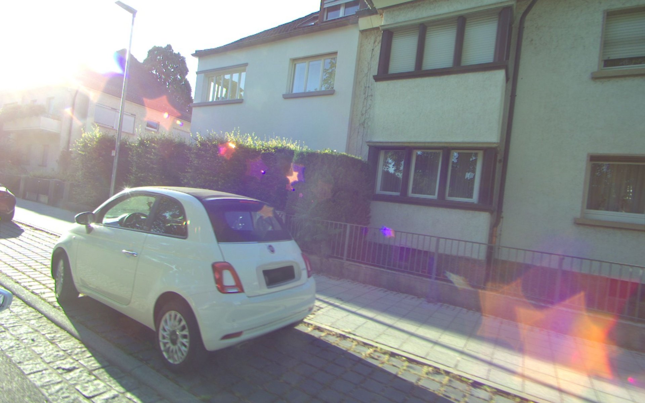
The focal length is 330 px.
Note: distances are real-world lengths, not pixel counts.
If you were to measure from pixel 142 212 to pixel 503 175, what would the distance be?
7.66 m

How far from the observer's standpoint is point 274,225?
3.65 metres

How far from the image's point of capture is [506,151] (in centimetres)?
792

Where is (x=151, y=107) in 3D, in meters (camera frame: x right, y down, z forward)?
(-13.07, -7.53, 25.14)

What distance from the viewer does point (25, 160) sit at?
21.1 metres

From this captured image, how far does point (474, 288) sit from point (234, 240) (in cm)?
503

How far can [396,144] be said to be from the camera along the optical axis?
8.55 metres

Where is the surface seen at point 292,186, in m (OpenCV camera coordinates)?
(-0.76, -0.56, 7.85)

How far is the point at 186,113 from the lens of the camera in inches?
1119

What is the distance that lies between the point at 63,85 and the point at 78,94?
97cm

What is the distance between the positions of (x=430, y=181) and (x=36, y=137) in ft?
89.7

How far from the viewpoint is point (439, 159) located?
351 inches

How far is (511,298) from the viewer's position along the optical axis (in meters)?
5.32

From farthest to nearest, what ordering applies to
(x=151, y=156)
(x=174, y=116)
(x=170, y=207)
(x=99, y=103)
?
(x=174, y=116) → (x=99, y=103) → (x=151, y=156) → (x=170, y=207)

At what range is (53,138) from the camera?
2165 cm

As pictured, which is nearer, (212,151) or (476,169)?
(476,169)

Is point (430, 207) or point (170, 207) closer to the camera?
point (170, 207)

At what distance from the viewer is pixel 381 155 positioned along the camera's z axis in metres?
9.03

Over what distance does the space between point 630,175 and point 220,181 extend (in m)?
9.75

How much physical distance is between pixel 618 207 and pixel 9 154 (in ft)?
96.2

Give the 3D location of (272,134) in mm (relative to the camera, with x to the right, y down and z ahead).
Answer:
(-1802, -2585, 11684)

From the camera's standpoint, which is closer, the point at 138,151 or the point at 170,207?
the point at 170,207

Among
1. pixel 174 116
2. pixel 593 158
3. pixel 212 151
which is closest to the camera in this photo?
pixel 593 158
